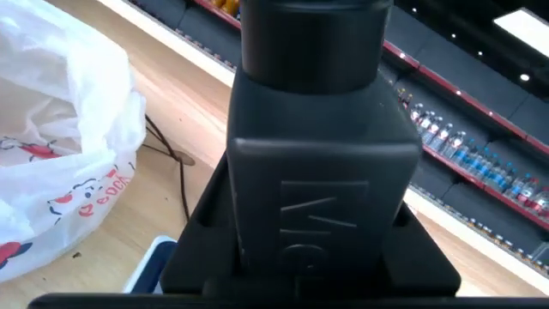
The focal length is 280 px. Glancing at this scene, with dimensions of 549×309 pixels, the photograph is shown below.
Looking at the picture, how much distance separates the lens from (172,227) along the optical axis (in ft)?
1.08

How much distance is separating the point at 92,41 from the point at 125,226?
20.8cm

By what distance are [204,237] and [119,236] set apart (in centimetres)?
24.3

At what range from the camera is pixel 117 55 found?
312mm

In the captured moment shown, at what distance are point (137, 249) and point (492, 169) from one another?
203.5cm

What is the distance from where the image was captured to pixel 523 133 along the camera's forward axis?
158.0cm

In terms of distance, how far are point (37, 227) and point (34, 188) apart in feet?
0.09

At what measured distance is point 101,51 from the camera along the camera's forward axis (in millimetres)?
311

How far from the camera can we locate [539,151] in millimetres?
1608

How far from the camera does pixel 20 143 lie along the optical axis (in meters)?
0.30

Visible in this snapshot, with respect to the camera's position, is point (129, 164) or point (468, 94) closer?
point (129, 164)

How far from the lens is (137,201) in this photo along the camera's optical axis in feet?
1.09

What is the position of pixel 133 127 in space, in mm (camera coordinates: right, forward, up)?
(-149, 297, 29)

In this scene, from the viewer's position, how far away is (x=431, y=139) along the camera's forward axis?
1705 millimetres

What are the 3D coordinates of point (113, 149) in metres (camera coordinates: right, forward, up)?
(-0.148, 0.258, 0.005)

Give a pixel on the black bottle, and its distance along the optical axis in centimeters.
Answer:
(312, 172), 5.3 centimeters

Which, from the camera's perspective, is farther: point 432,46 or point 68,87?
point 432,46
